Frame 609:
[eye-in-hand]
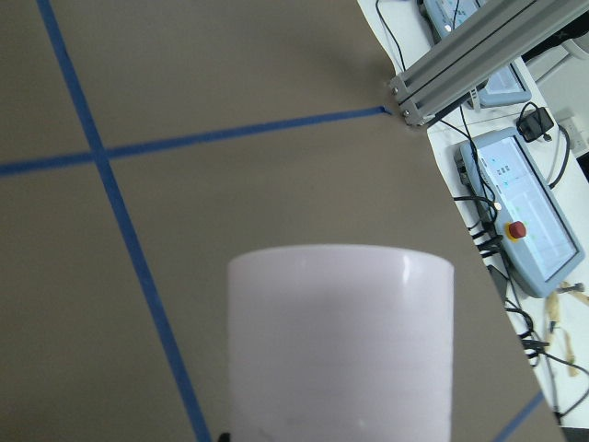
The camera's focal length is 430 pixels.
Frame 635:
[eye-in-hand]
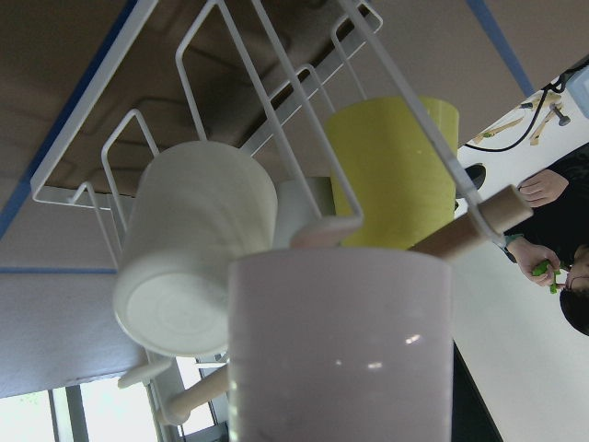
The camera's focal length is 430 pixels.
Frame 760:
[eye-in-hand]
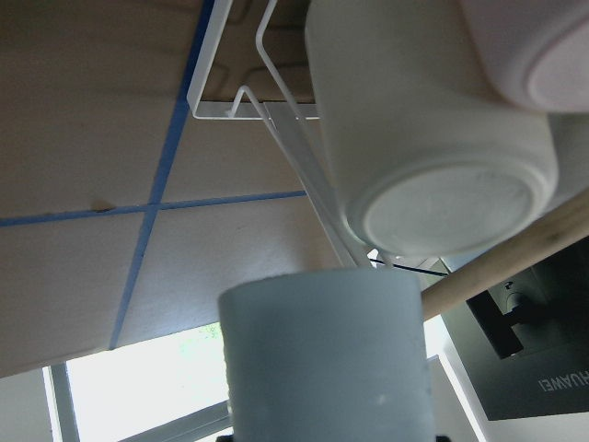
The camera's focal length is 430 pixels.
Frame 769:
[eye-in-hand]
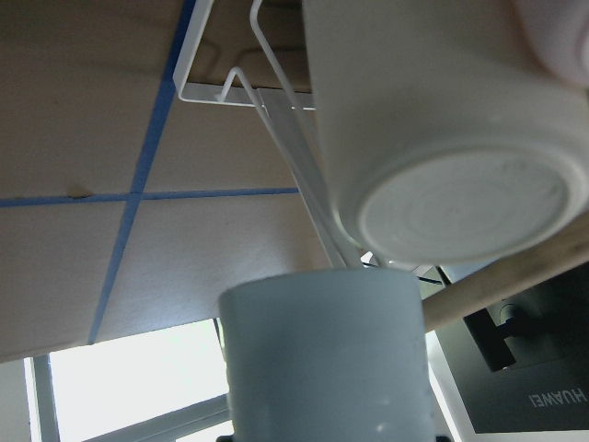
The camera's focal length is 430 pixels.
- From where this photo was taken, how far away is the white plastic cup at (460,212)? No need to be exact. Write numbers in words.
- Ninety-four millimetres
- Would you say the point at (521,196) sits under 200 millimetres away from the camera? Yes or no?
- Yes
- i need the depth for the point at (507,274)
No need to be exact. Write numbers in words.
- One hundred forty-eight millimetres
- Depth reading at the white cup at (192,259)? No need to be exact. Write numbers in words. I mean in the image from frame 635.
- One hundred fifty millimetres
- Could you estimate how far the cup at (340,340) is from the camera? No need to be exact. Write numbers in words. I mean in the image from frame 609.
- One hundred millimetres
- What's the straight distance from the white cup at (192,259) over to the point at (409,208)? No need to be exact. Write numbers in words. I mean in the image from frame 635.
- One hundred nine millimetres
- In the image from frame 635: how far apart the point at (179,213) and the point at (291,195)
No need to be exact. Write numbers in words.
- Ninety-seven millimetres
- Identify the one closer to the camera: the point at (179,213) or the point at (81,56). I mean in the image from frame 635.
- The point at (179,213)
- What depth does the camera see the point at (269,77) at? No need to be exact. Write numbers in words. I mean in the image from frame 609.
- Four hundred fifty-five millimetres
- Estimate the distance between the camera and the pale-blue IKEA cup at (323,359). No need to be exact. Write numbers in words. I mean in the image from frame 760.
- Ninety-eight millimetres
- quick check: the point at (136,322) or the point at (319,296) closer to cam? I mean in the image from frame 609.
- The point at (319,296)
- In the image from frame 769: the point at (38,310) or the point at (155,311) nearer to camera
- The point at (38,310)
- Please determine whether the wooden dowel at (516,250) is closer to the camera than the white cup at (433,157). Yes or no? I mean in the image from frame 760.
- No
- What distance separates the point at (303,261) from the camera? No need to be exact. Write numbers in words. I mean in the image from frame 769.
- Six hundred thirty-two millimetres
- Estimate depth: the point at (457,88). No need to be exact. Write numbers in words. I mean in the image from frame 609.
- Four hundred eighty-six millimetres
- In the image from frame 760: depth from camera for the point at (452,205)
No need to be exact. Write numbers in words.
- One hundred twelve millimetres
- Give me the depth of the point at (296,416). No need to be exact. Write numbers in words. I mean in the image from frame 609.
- One hundred two millimetres
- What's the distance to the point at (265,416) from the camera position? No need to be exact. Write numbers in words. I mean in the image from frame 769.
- Ninety-eight millimetres
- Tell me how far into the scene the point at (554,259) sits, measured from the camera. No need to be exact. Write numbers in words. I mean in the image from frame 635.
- One thousand seventy-nine millimetres
